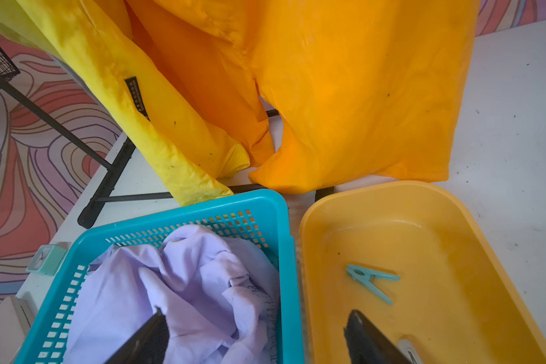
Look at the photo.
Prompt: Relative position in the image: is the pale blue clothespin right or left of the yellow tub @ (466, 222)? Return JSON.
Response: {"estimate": "left"}

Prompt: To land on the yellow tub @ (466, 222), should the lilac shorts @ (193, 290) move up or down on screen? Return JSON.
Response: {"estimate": "up"}

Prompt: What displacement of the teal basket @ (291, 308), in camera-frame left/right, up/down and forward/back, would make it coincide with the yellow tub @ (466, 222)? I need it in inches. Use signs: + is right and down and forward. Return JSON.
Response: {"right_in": 6.8, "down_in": -2.6, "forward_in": 0.9}

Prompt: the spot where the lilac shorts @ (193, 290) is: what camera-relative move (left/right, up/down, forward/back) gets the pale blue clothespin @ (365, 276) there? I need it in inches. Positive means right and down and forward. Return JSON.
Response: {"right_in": -8.1, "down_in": 0.5, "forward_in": -0.3}

